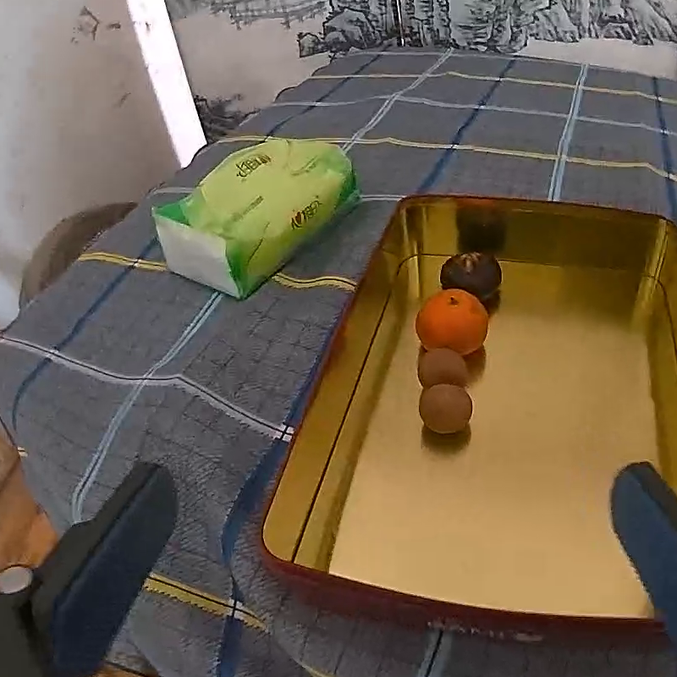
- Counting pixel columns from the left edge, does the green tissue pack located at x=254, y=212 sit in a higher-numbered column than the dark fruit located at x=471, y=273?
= no
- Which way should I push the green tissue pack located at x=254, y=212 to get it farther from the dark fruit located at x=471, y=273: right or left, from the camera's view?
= left
